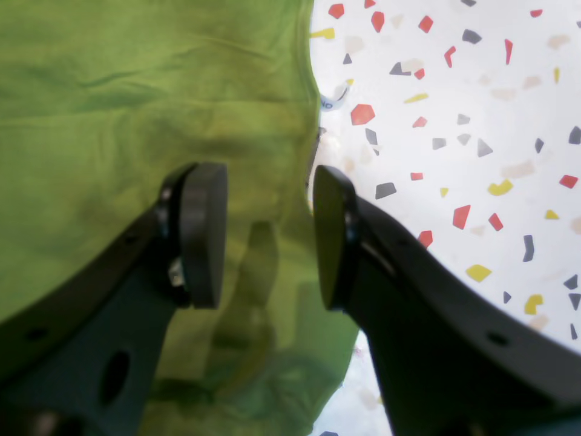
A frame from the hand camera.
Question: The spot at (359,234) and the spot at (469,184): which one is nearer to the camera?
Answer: Closer: the spot at (359,234)

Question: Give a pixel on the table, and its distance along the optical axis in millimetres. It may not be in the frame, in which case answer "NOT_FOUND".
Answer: (483,121), 198 mm

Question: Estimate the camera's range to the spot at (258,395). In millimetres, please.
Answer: I'd estimate 171 mm.

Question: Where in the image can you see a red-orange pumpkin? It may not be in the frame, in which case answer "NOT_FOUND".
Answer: NOT_FOUND

